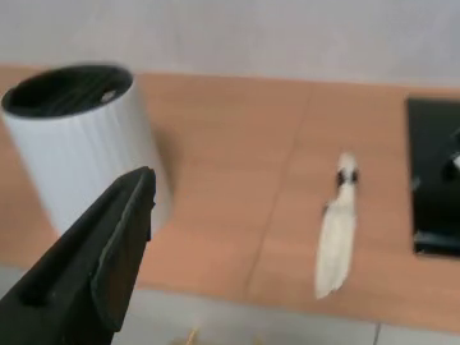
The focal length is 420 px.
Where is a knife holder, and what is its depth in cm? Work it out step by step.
Location: (82, 142)
Opposite edges: (29, 174), (151, 133)
Size in the image = √((151 - 29)² + (174 - 133)²) = 129 px
Physical size ≈ 13.8 cm
Distance from the camera = focal length · physical size / size in the image = 420 · 13.8 / 129 = 44.9 cm
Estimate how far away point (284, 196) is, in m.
0.62
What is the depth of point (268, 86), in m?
0.90
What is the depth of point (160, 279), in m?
0.51
